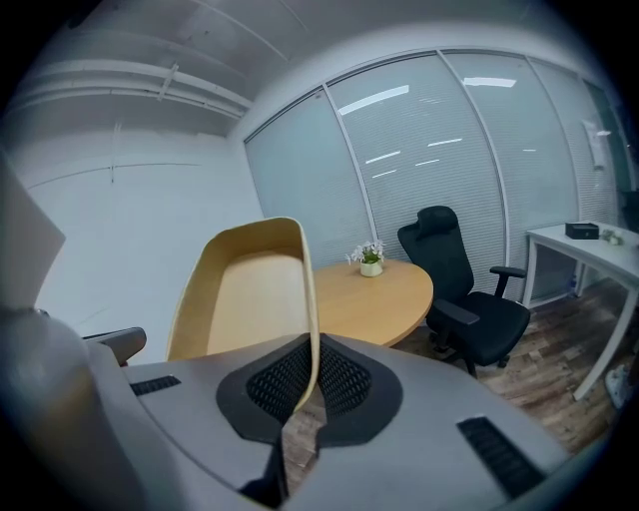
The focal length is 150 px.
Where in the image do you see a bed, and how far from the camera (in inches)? I'd need a view that shows the bed, and this one doesn't.
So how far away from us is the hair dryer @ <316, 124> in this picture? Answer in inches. No hair dryer in view, so I can't say.
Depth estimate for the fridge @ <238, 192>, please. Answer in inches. There isn't a fridge in this view.
For this image, determine the depth of the spot at <201, 138>. Answer in inches. I'd estimate 43.5 inches.
please estimate depth for the spot at <335, 154>
Answer in inches. The depth is 42.3 inches.
Can the camera see the container right now? Yes.
